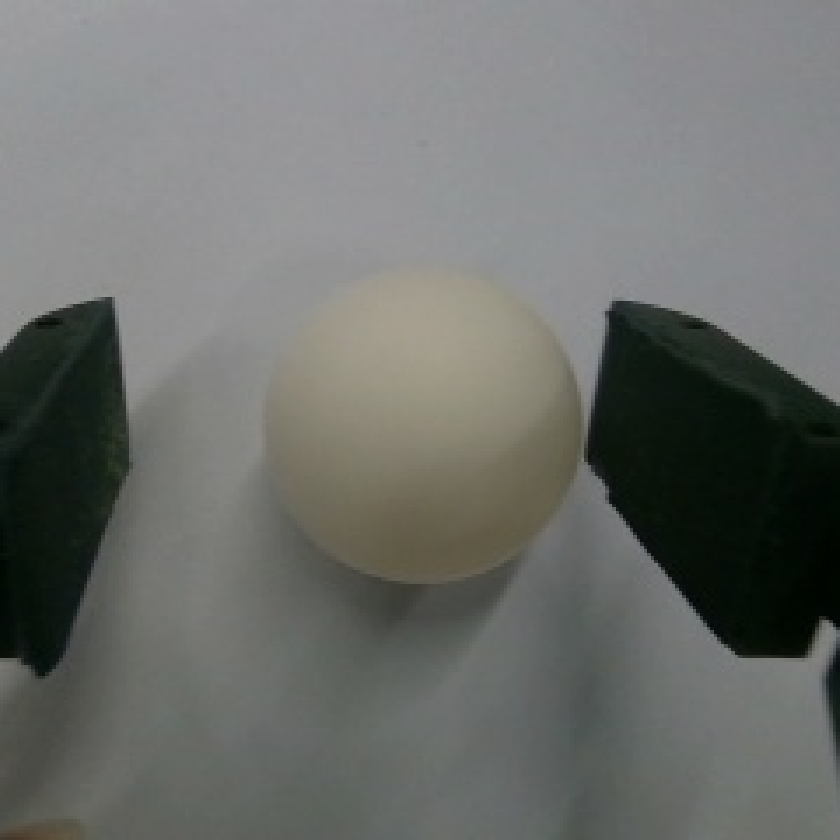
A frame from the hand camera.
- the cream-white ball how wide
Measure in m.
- About 0.037 m.
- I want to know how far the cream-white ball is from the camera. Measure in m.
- Roughly 0.081 m.
